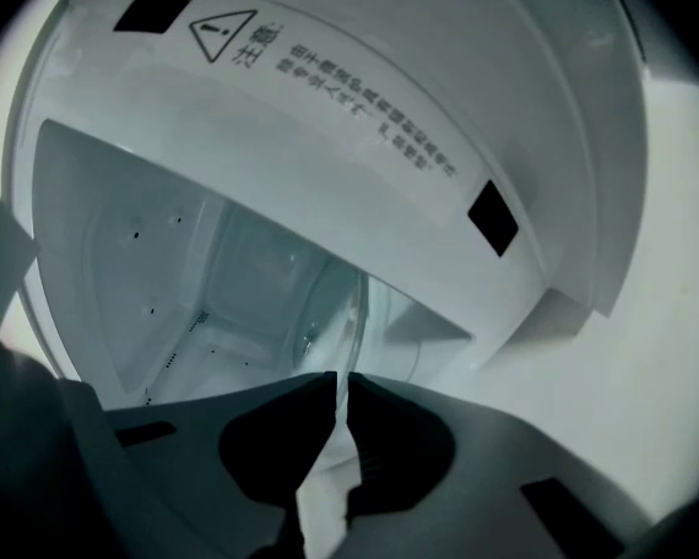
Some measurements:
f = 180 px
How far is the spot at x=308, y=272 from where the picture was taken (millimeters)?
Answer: 310 mm.
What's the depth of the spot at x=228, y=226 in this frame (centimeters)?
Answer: 24.5 cm.
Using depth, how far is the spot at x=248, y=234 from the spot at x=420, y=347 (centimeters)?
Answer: 28.1 cm.
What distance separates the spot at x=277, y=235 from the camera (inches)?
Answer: 10.9 in.
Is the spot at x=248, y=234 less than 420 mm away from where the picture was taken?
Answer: Yes.
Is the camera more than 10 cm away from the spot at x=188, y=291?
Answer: Yes.
